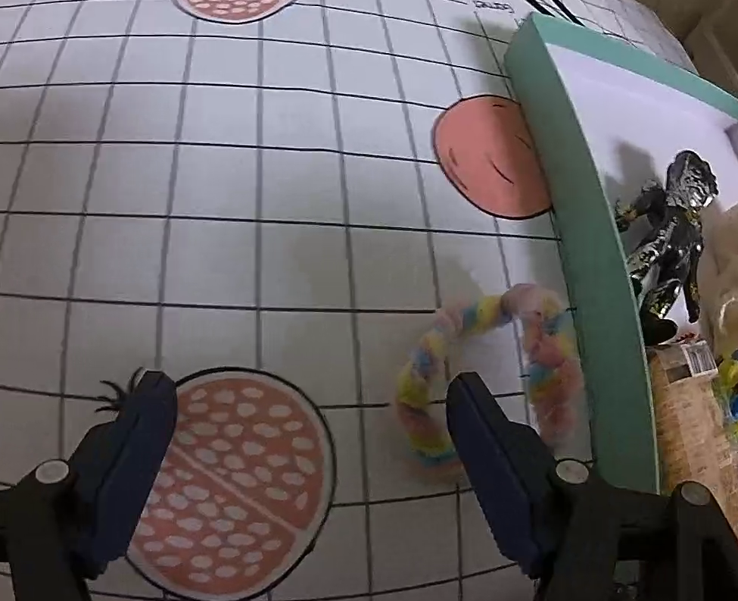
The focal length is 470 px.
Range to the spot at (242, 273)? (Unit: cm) about 13.7 centimeters
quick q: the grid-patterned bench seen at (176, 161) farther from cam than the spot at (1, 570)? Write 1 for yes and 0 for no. 1
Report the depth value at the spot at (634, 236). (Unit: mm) about 186 millimeters
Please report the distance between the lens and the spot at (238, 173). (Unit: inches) about 5.8 inches
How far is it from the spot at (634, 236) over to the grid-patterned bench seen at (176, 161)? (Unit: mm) about 192 millimeters
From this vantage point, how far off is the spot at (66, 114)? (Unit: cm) about 13.5 centimeters
